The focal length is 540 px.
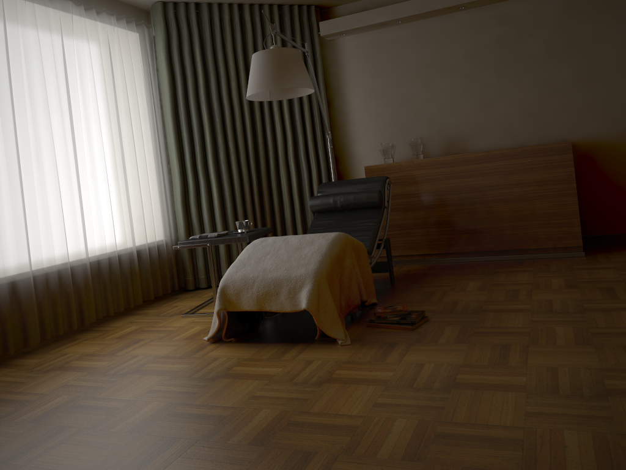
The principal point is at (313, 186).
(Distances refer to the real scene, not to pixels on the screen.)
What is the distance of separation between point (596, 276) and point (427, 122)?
2.05 m

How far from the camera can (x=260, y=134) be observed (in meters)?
4.91

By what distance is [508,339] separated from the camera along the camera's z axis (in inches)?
98.7

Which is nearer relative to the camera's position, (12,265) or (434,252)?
(12,265)

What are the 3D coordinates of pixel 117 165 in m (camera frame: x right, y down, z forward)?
(-1.48, -0.16, 4.09)

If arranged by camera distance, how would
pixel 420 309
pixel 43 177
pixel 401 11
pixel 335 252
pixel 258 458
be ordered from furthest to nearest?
pixel 401 11
pixel 43 177
pixel 420 309
pixel 335 252
pixel 258 458

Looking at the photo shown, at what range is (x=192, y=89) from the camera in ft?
15.2

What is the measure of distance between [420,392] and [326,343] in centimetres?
80

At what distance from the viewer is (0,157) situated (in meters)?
3.24

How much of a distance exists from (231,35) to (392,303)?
2.79 metres

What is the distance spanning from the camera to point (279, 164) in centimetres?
501

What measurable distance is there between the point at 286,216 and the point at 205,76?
1463 mm

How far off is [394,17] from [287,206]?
1.96 metres

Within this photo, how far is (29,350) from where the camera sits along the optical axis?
3.30 metres

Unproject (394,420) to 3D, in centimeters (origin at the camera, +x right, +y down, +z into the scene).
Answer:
(28, 80, 183)

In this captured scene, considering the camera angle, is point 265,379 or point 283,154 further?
point 283,154

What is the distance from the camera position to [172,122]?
4579 millimetres

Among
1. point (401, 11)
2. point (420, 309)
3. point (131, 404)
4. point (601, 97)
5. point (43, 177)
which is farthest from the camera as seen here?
point (401, 11)

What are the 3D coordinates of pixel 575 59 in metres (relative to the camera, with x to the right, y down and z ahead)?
(2.18, -1.06, 4.49)

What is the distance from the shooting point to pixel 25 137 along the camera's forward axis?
3.38 metres

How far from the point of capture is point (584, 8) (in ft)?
14.6

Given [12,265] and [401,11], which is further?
[401,11]

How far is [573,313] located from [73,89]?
3.44 metres
